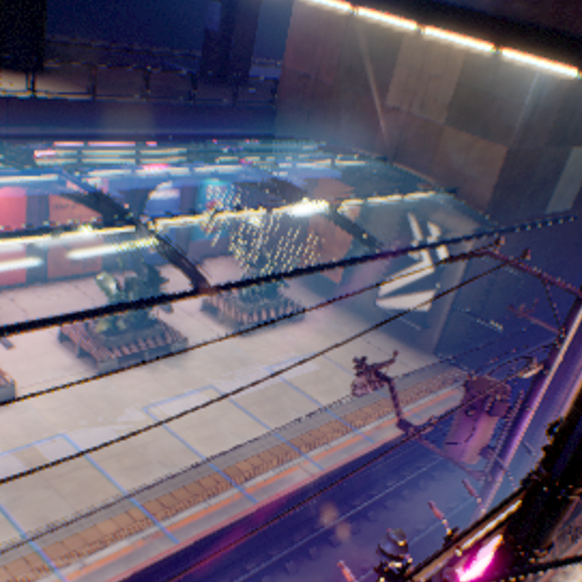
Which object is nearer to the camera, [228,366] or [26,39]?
[228,366]

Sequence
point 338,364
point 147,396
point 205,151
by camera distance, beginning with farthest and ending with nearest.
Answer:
point 338,364
point 205,151
point 147,396

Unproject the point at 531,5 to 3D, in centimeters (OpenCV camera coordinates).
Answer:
(518, -591, 1644)

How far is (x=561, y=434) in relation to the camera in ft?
9.38

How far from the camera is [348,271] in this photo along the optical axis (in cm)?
3378

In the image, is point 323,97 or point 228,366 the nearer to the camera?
point 228,366

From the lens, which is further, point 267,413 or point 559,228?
point 559,228

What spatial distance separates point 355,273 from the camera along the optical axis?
110 ft

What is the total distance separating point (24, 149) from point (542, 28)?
14.8 m

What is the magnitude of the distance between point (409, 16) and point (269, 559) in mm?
15393

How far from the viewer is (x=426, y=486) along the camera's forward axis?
78.6 ft

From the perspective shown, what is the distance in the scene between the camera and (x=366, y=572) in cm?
1933

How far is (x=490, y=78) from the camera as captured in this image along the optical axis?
1106 inches

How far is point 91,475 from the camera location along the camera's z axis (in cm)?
1894

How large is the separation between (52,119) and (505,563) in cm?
2691

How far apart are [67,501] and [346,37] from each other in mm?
23240

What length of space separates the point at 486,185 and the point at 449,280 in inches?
160

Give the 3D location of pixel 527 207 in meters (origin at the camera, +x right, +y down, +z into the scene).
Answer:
(10.40, -3.37, 31.76)

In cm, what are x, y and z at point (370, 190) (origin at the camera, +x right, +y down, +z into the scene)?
(354, -418, 3237)

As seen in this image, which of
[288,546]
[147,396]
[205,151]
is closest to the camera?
[288,546]

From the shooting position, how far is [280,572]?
18.6 metres

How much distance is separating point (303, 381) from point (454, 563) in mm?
23922

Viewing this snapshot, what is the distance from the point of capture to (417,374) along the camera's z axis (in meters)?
29.2
